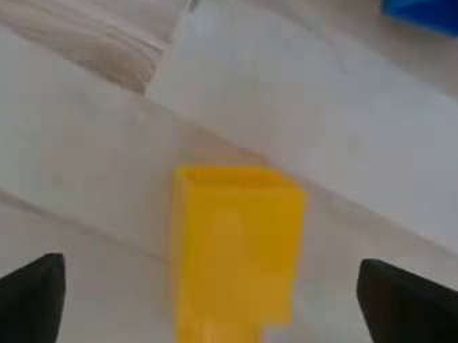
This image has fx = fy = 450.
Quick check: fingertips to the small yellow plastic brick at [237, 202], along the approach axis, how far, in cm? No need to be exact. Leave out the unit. 1
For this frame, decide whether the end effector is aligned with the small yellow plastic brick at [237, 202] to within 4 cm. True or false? True.
